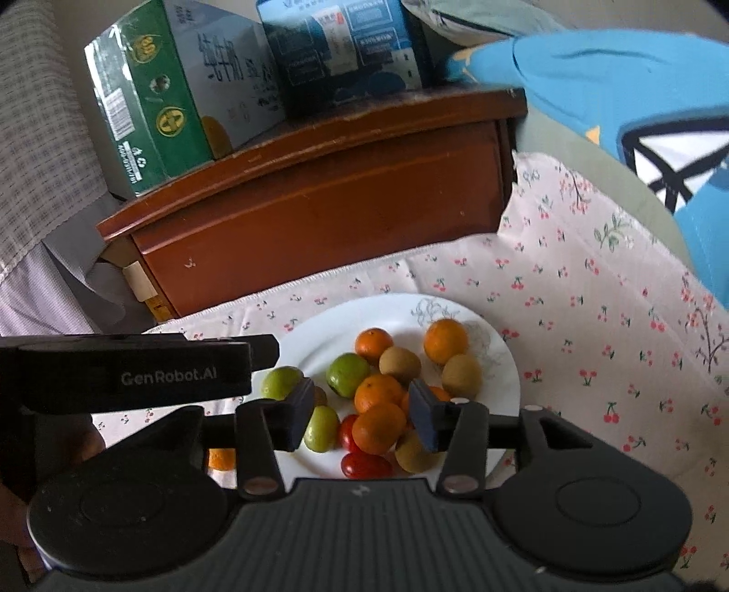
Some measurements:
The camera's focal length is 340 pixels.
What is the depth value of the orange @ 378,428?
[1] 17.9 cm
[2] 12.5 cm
1
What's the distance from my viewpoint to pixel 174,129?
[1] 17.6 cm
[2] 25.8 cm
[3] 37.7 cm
2
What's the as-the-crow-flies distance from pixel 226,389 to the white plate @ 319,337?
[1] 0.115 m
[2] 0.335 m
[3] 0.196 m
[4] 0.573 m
3
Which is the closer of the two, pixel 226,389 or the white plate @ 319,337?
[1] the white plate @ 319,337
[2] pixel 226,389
2
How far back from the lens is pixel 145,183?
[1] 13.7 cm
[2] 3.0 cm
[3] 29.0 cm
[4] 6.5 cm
3
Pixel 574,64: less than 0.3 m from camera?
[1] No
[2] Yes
2
